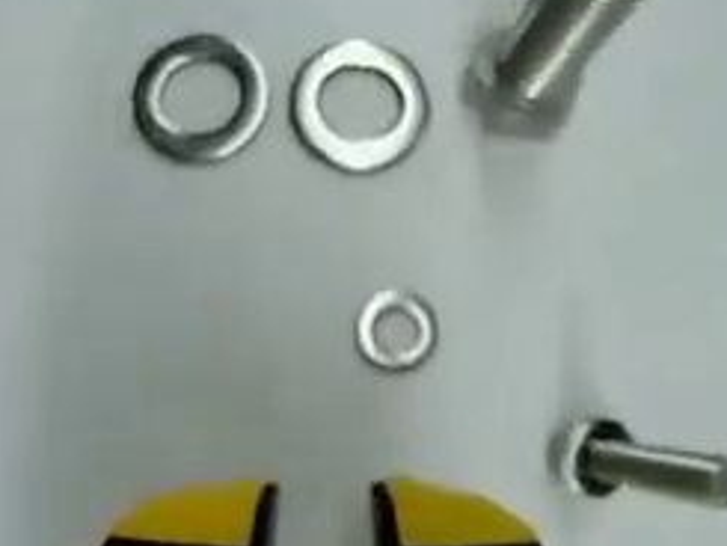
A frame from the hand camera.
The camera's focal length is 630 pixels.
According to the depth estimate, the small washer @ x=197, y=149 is 15.4 centimeters from the camera.
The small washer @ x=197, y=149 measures 3.5 centimeters across.
